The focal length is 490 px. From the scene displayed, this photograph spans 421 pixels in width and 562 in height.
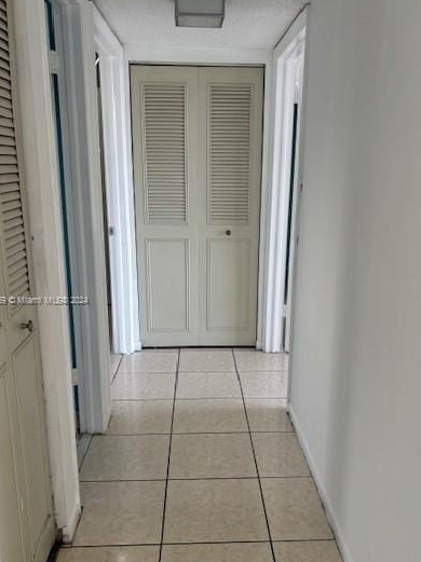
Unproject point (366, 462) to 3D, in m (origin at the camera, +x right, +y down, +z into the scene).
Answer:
(0.53, 0.62, 1.64)

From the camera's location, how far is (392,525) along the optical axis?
1407mm

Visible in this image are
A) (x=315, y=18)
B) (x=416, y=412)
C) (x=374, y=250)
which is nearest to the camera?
(x=416, y=412)

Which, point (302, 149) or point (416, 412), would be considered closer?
point (416, 412)

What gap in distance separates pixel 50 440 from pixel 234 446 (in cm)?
110

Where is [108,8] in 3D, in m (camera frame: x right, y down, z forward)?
(-0.54, -1.46, 2.72)

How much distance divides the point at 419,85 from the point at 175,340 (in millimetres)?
3111

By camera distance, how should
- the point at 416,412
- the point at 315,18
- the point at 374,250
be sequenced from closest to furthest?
the point at 416,412
the point at 374,250
the point at 315,18

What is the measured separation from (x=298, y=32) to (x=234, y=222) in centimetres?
144

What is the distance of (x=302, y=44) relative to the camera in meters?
3.05

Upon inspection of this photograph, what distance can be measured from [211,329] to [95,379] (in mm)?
1518

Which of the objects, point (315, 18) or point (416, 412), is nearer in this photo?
point (416, 412)

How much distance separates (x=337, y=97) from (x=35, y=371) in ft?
5.21

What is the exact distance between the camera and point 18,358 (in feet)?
5.21

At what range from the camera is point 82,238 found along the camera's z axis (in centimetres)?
254

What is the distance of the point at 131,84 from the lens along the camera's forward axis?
11.9 feet

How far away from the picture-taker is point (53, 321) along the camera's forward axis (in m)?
1.80

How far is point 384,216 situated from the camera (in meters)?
1.50

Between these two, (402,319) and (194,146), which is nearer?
(402,319)

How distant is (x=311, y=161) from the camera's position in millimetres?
2475

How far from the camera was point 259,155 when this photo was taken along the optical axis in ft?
12.3

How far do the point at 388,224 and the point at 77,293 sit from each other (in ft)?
5.48

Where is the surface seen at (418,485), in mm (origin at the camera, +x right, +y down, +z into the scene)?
(538, 531, 1241)
